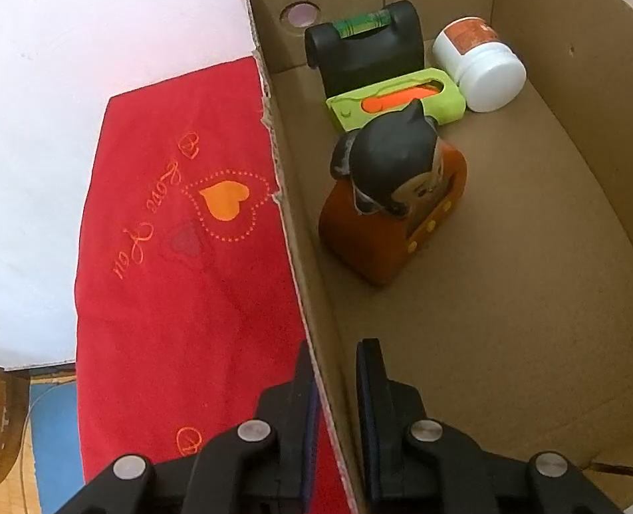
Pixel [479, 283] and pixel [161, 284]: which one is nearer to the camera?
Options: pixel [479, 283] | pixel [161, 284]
pixel [479, 283]
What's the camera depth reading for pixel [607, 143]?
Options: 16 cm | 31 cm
16 cm
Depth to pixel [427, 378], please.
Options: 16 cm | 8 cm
16 cm
